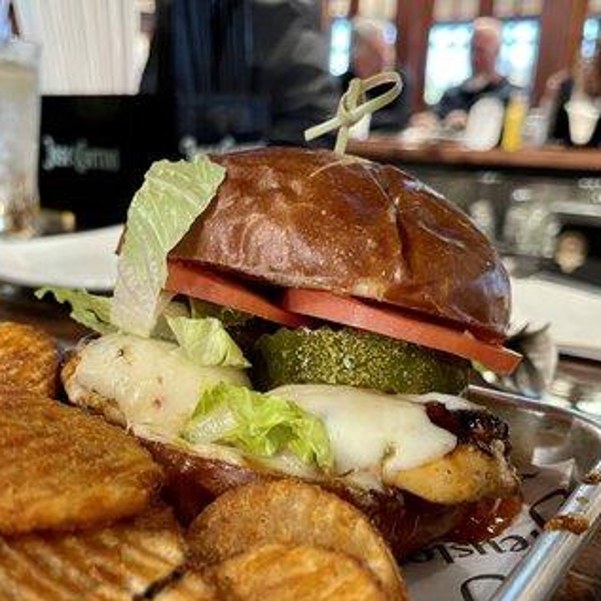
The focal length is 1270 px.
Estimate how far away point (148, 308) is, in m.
0.370
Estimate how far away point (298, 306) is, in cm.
35.5
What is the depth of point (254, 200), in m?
0.358
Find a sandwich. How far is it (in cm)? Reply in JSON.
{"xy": [306, 338], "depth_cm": 35.1}
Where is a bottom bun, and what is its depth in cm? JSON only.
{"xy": [380, 507], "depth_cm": 31.3}
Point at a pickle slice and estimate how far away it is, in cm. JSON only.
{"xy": [355, 363], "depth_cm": 34.4}
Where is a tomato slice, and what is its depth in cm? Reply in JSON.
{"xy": [400, 327], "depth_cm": 34.5}
